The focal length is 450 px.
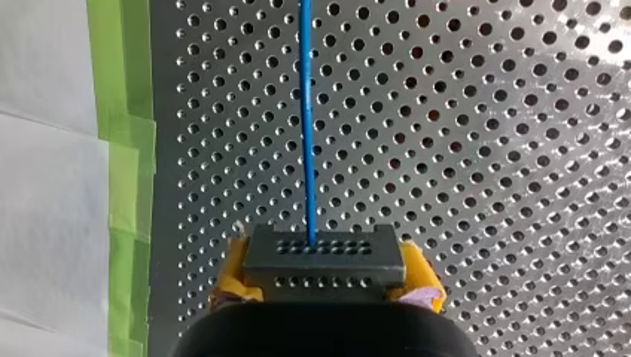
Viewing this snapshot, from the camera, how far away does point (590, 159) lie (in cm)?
31.0

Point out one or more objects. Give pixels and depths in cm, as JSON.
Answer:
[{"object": "tabletop", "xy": [482, 149], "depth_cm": 32.3}, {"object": "connector", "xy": [323, 258], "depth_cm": 11.7}]

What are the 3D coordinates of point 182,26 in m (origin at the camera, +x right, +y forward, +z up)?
(-0.098, 0.327, 0.120)

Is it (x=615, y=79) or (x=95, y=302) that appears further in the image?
(x=95, y=302)

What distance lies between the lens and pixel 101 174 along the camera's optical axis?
15.33 inches

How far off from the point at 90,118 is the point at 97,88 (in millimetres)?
27

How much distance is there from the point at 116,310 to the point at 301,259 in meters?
0.39

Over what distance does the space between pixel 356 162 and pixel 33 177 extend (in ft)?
0.97

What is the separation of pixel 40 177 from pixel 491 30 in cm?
39.2

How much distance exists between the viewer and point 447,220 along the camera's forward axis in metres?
0.34

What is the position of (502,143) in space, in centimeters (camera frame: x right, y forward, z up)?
(13.1, 31.7, 3.4)

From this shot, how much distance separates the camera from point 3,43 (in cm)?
36.0

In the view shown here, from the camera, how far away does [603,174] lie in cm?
31.3

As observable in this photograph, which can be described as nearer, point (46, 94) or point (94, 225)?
point (46, 94)

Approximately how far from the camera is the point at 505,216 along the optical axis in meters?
0.34

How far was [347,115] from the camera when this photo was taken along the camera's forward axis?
329 mm

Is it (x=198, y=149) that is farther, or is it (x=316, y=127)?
(x=198, y=149)

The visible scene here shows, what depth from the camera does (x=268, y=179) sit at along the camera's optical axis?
36.0 cm
